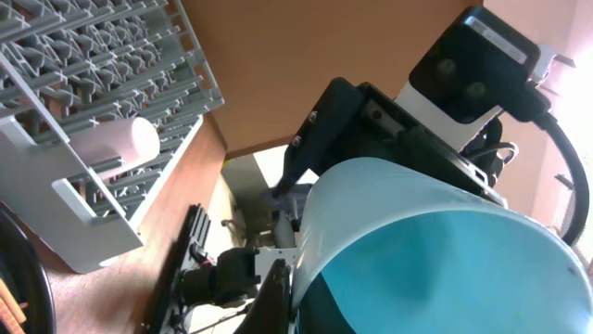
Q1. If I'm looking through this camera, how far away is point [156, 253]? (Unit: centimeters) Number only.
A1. 51.8

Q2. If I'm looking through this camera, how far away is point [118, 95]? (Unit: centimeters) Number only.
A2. 48.0

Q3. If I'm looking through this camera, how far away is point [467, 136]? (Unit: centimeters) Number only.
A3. 17.8

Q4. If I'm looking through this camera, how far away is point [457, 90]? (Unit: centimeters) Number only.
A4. 16.4

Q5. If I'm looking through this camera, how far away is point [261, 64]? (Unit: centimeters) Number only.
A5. 81.9

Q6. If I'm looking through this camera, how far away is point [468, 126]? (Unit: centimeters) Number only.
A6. 17.3

